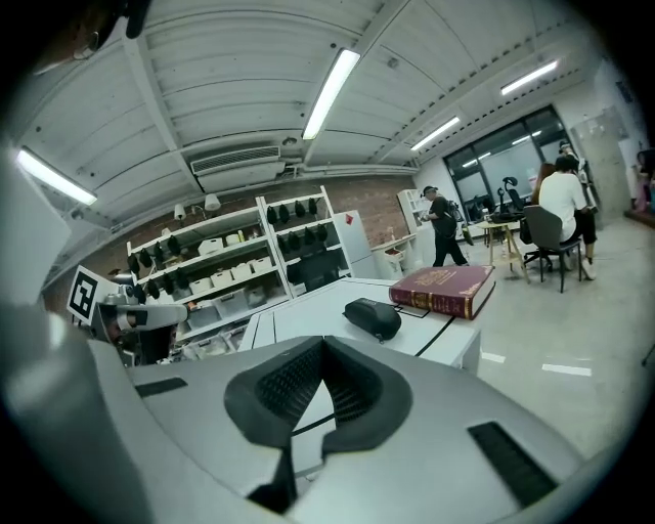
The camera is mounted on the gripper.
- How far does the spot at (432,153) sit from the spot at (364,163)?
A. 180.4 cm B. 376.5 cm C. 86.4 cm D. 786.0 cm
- A
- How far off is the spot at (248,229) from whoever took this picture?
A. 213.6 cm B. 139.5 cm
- A
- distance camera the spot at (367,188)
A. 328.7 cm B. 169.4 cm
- A
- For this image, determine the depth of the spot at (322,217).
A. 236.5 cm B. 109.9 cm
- A
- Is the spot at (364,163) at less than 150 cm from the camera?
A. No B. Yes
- A
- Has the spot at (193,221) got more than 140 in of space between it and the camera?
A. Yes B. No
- B
